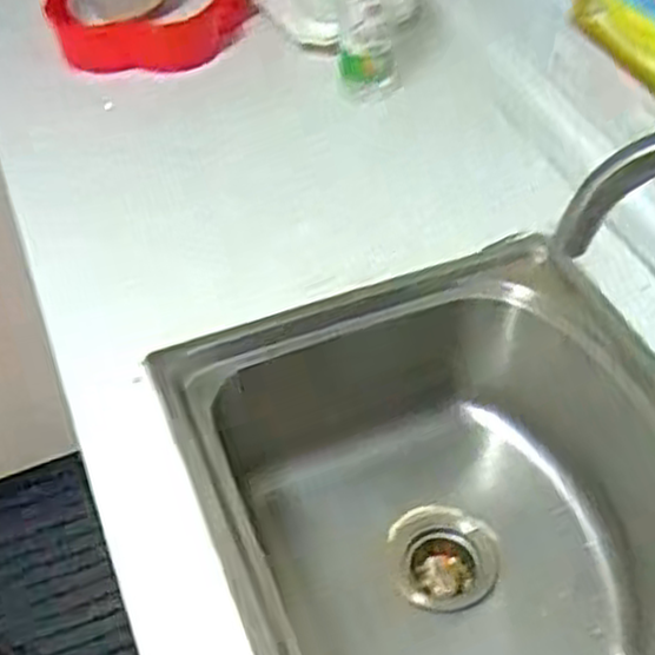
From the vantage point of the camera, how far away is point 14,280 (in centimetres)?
128.6

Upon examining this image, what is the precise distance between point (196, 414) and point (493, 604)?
1.089 feet

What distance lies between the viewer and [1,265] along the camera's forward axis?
126.3cm

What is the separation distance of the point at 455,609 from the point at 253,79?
2.252ft

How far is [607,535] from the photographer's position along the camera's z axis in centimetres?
86.6

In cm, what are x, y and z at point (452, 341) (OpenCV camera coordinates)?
(12.8, 1.6, 90.6)

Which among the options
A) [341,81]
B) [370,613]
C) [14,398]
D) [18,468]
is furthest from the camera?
[18,468]

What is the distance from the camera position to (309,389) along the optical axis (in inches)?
35.15

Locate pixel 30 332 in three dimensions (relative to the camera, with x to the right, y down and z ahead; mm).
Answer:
(-434, 12, 1343)

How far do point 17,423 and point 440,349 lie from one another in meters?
0.763

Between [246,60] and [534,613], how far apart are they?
74.6 cm

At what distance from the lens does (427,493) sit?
994mm

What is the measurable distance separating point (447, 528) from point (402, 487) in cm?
10.1

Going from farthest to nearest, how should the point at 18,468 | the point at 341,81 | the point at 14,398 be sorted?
1. the point at 18,468
2. the point at 14,398
3. the point at 341,81

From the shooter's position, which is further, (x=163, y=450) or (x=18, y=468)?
(x=18, y=468)

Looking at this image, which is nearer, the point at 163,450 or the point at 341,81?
the point at 163,450

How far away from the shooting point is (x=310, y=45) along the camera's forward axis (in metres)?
1.153

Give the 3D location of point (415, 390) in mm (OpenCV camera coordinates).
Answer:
(92, 68, 927)

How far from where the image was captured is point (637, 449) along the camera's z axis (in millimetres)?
857

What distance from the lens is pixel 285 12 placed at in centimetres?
120.0

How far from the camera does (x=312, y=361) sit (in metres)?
0.876

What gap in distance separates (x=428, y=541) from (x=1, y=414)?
739mm
